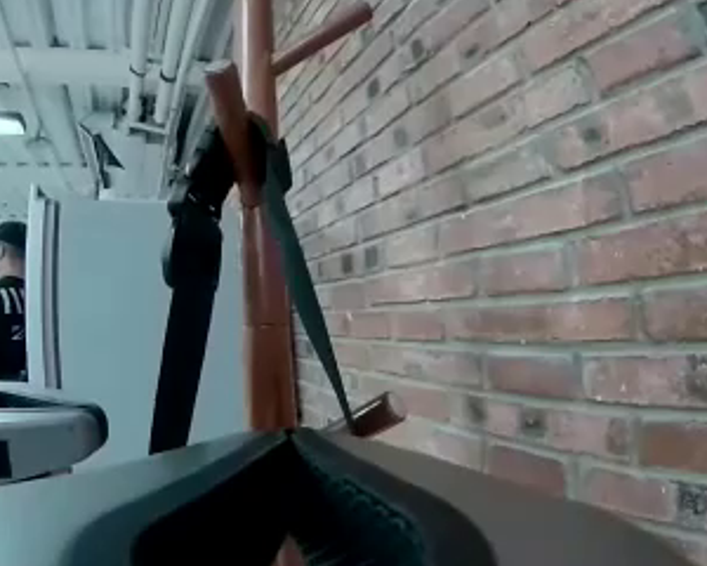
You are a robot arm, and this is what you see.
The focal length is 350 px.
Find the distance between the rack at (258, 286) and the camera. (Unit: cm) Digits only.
21.4
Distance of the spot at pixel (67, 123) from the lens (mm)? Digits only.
2189
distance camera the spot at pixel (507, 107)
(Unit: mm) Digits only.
379
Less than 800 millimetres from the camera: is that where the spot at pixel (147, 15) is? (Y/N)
N.
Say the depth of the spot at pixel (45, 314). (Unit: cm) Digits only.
52.8
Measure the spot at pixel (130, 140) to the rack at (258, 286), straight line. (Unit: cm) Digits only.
269.0
